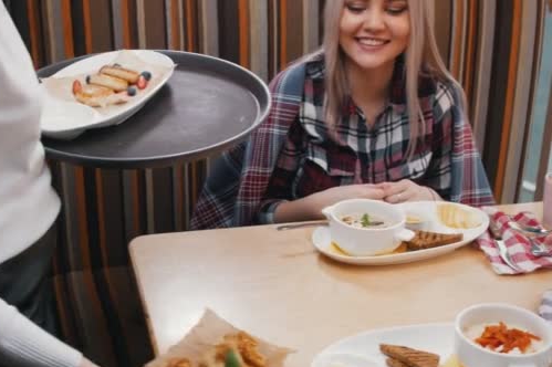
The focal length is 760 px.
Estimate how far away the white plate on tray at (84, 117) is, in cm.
142.6
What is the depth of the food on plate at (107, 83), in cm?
148.8
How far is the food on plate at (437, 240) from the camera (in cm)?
131.6
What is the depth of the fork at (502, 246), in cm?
132.8
